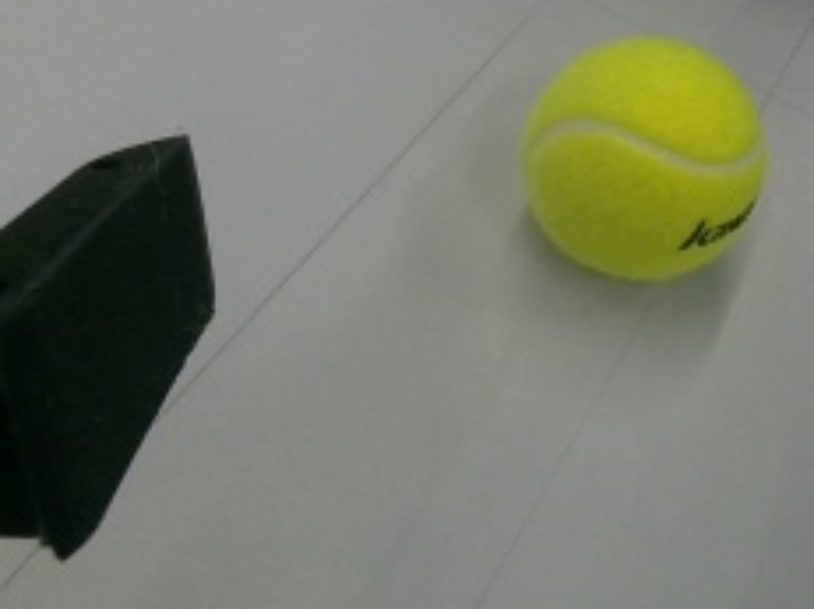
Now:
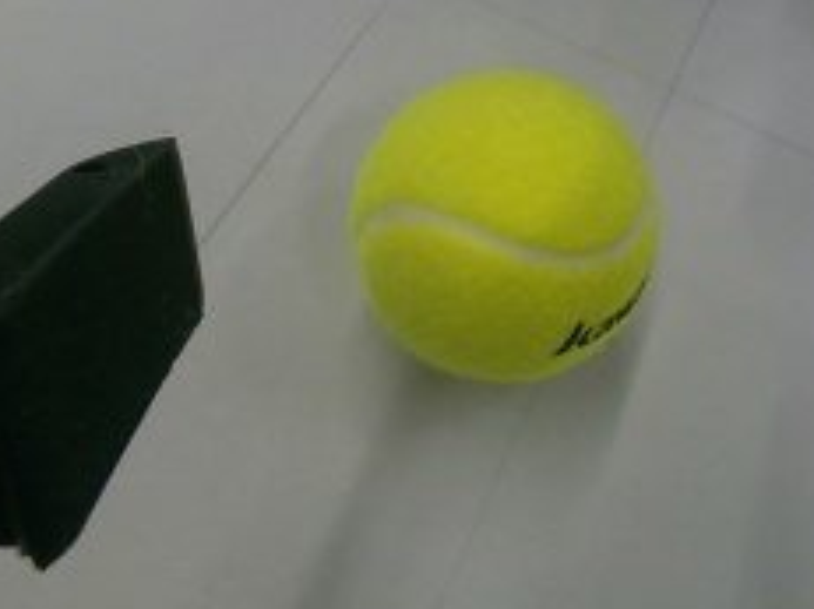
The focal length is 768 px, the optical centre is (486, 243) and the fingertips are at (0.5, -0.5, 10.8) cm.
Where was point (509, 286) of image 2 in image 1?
[654, 180]
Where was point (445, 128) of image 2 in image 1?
[611, 66]
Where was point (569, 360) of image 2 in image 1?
[688, 262]
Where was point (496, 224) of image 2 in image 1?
[649, 132]
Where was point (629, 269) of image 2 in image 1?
[742, 186]
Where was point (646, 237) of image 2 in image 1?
[757, 167]
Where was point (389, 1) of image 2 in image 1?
[540, 8]
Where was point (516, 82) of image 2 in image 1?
[665, 41]
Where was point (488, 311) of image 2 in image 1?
[635, 199]
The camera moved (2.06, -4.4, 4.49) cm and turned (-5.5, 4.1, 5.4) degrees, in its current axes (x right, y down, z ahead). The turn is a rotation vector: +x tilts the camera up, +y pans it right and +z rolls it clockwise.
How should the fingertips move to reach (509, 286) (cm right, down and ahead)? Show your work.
Same point in image 1: (654, 180)
Lens distortion: small
Corrected for the turn = (654, 180) rotated by (5.5, -4.1, -5.4) degrees = (589, 93)
Disparity in y = 93 - 286 = -193 px
Pixels from centre = 93 - 243 = -150 px
Depth = (focal length * move down - pixels from centre * move ahead) / disparity = (768 * (-4.4) - (-150) * 4.49) / (-193) = (-3379.2 - (-673.5)) / (-193) = -2705.7 / (-193) = 14.0 cm
Right of the camera = (x - centre x) * depth / focal length = (509 - 486) * 14.0 / 768 = 0.4 cm
Down from the camera = (y - centre y) * depth / focal length = (286 - 243) * 14.0 / 768 = 0.8 cm
Offset = (right, down, depth) - fingertips = (0.4, 0.8, 14.0) - (0.5, -0.5, 10.8) = (-0.1, 1.3, 3.2) cm
Between the fingers? no
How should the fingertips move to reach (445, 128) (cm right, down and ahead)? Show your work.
Same point in image 1: (611, 66)
Lens distortion: small
Corrected for the turn = (611, 66) rotated by (5.5, -4.1, -5.4) degrees = (537, -20)
Disparity in y = -20 - 128 = -148 px
Pixels from centre = -20 - 243 = -263 px
Depth = (focal length * move down - pixels from centre * move ahead) / disparity = (768 * (-4.4) - (-263) * 4.49) / (-148) = (-3379.2 - (-1180.87)) / (-148) = -2198.33 / (-148) = 14.9 cm
Right of the camera = (x - centre x) * depth / focal length = (445 - 486) * 14.9 / 768 = -0.8 cm
Down from the camera = (y - centre y) * depth / focal length = (128 - 243) * 14.9 / 768 = -2.2 cm
Offset = (right, down, depth) - fingertips = (-0.8, -2.2, 14.9) - (0.5, -0.5, 10.8) = (-1.3, -1.7, 4.1) cm
Between the fingers? no
